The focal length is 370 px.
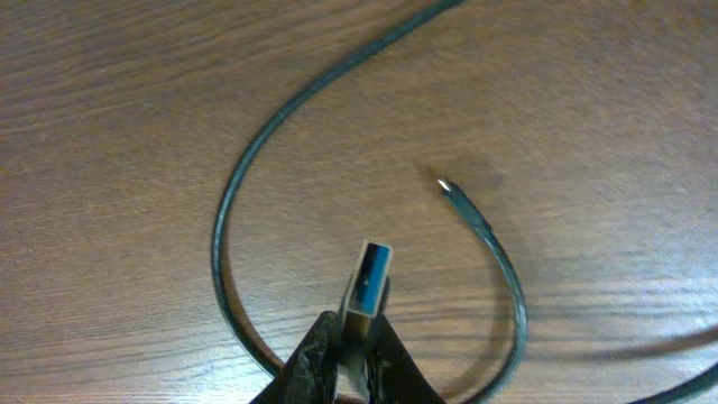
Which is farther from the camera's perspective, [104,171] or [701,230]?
[104,171]

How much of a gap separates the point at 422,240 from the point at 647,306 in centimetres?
10.3

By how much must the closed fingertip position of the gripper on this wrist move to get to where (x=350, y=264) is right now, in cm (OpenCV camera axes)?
(-0.4, -0.2, 9.5)

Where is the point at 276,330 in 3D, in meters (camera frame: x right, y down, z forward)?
(-0.047, 0.072, 0.207)

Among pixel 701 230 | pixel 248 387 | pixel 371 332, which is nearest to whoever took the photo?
pixel 371 332

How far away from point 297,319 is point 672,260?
181mm

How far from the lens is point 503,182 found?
168mm

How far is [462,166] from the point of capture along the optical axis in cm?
17.1

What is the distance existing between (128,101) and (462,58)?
0.18 metres

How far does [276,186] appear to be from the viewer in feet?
0.64

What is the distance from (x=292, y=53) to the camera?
182 mm

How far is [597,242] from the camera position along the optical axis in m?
0.16

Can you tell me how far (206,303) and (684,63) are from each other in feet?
0.85

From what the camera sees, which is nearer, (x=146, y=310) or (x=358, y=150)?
(x=358, y=150)

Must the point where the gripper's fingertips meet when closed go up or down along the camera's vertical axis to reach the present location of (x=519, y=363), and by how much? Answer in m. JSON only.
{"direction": "down", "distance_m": 0.045}

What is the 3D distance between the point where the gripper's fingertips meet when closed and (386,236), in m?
0.09

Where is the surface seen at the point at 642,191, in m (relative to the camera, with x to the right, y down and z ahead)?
(0.121, -0.005, 0.155)

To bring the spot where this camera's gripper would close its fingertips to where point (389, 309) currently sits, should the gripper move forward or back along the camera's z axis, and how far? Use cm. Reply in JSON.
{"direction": "forward", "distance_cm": 9.4}

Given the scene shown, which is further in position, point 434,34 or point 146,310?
point 146,310

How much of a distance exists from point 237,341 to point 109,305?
0.304 feet

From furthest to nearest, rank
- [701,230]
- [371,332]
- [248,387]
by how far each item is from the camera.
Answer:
[248,387]
[701,230]
[371,332]

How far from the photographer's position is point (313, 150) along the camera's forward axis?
186 mm

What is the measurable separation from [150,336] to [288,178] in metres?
0.14

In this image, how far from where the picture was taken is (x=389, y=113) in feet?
0.57

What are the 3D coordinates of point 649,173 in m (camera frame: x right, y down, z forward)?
(0.123, -0.013, 0.153)

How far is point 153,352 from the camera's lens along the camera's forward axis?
230mm

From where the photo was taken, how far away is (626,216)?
0.16m
